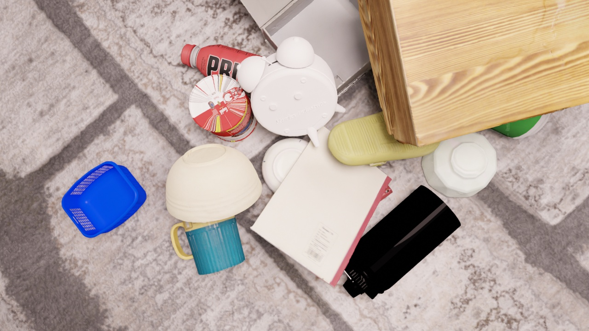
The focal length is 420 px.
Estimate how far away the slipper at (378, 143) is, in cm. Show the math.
Edge pixels: (339, 161), (439, 143)
Actual span across the line of sight ≈ 16.1 cm
Span in pixels = √((439 − 339)² + (161 − 143)²) = 102 px
Distance from the camera = focal length × actual span / span in pixels = 420 × 16.1 / 102 = 66.3 cm
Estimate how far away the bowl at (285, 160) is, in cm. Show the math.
Edge pixels: (302, 139), (269, 188)
Actual span across the line of sight ≈ 9.8 cm
Span in pixels = √((302 − 269)² + (188 − 139)²) = 59 px
Distance from the camera = focal length × actual span / span in pixels = 420 × 9.8 / 59 = 69.8 cm
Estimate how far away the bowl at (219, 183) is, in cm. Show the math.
Edge pixels: (165, 183), (261, 183)
Actual span across the line of sight ≈ 14.7 cm
Span in pixels = 261 − 165 = 96 px
Distance from the camera = focal length × actual span / span in pixels = 420 × 14.7 / 96 = 64.3 cm
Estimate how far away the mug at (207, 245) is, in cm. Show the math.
Edge pixels: (175, 253), (239, 237)
Actual span across the line of sight ≈ 10.7 cm
Span in pixels = √((239 − 175)² + (253 − 237)²) = 66 px
Distance from the camera = focal length × actual span / span in pixels = 420 × 10.7 / 66 = 68.1 cm
